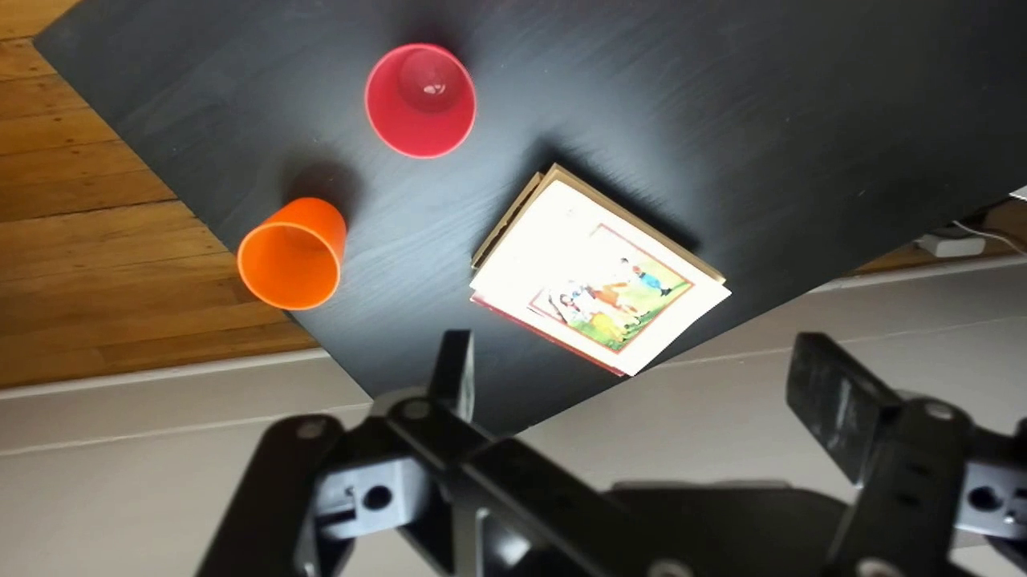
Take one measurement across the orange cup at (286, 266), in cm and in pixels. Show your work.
Real size ≈ 9.3 cm
Endpoints: (253, 292), (344, 223)
Size in pixels = √((344 - 253)² + (292 - 223)²) = 114 px
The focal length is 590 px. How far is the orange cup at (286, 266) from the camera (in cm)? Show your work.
Depth = focal length · real size / size in pixels = 590 · 9.3 / 114 = 48.1 cm
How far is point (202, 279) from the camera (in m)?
1.047
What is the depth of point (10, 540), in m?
0.783
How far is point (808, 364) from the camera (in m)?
0.149
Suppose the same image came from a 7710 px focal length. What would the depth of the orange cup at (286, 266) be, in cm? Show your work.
Depth = focal length · real size / size in pixels = 7710 · 9.3 / 114 = 629.0 cm
